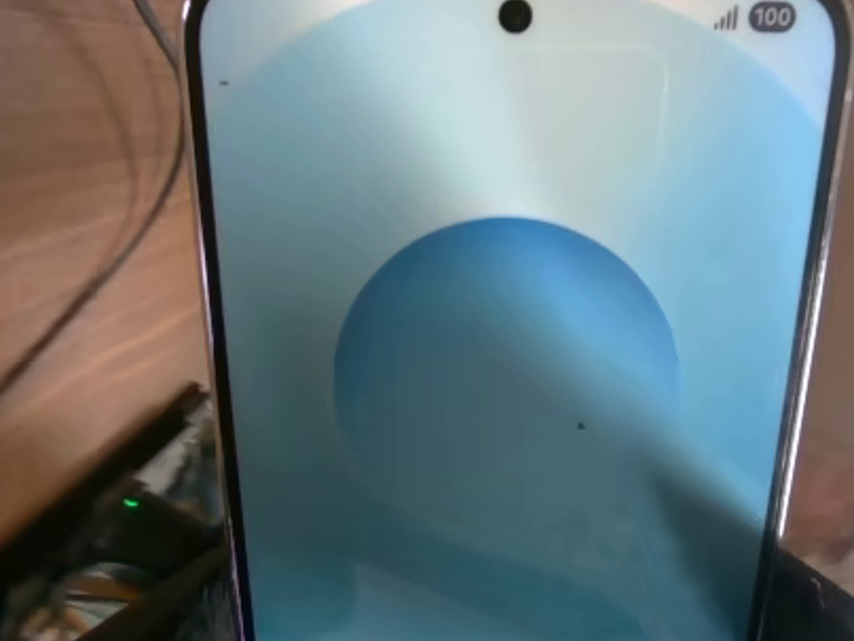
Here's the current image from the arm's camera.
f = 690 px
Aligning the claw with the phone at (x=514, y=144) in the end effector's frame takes 0.2 centimeters to the right and 5.9 centimeters up.
